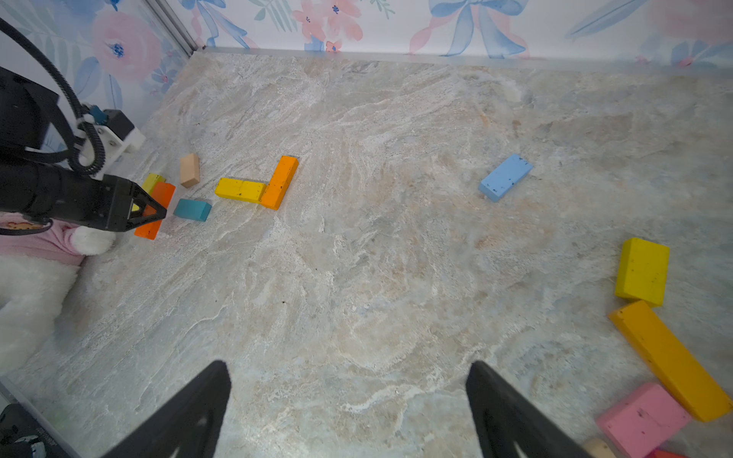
**To slip past the light-blue brick at pixel (506,177) without contact, should the gripper travel along the left or right part of the frame?**
left

**To crop the pink brick at pixel (642,418) out of this picture while leaving the light-blue brick at pixel (506,177) in, which edge, right or left, should the crop come from?**
right

**Which vertical rule-of-thirds line is the yellow brick at pixel (642,271) nearer to: right or left?**
right

**If the pink brick at pixel (642,418) were perfectly sharp in this shot, would any blur on the light-blue brick at pixel (506,177) come from it being in front of the focus or behind the focus?**
behind the focus

**Imagine arms parked at each side of the frame. Which arm, right or left, would need to stretch more to reach the pink brick at pixel (642,418)?**
left

**When painting this scene from back to front, would the pink brick at pixel (642,418) be painted after the light-blue brick at pixel (506,177)?**
yes

